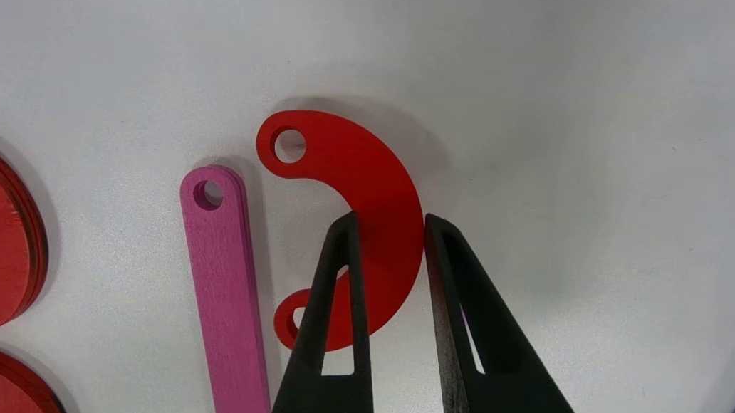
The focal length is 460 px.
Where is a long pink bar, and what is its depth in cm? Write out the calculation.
Position in the image: (217, 228)
Opposite edges: (202, 333), (260, 326)
Span in the image = √((260 - 202)² + (333 - 326)²) = 58 px
Physical span ≈ 1.9 cm
Distance = focal length · physical span / span in the image = 460 · 1.9 / 58 = 15.1 cm
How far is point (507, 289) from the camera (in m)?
0.14
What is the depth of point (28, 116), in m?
0.14
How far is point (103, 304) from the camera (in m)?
0.16
